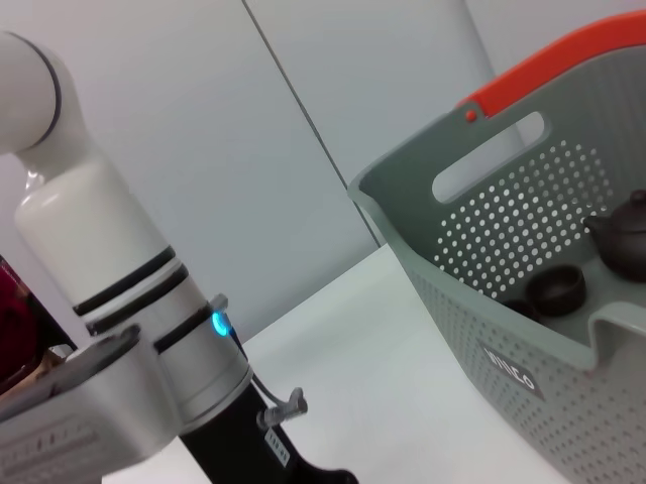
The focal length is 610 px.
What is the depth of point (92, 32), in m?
0.65
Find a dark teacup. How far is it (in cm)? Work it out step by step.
Pixel: (558, 290)
Endpoints: (527, 301), (585, 282)
Size in the image = √((585 − 527)² + (301 − 282)²) = 61 px
Actual size ≈ 4.8 cm
Depth = focal length × actual size / size in the image = 610 × 4.8 / 61 = 48.0 cm
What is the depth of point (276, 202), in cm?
75.7
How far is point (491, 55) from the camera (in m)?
0.77
